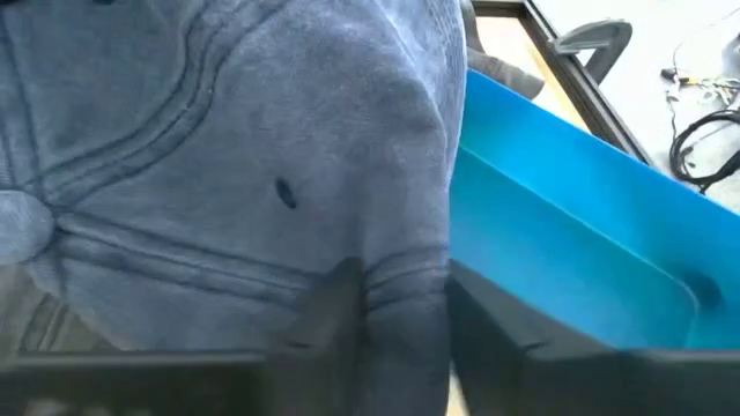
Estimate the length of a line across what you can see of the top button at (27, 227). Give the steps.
Real span ~ 2.0 cm
Endpoints: (27, 194), (27, 259)
Span in the image = 259 - 194 = 65 px
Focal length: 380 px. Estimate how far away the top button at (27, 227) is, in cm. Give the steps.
Distance from the camera = focal length * real span / span in the image = 380 * 2.0 / 65 = 11.7 cm
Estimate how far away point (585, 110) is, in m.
0.375
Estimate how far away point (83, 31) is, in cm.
11.6
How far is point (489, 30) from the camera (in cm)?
43.5
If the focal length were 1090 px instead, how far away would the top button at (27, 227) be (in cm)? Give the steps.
Distance from the camera = focal length * real span / span in the image = 1090 * 2.0 / 65 = 33.5 cm
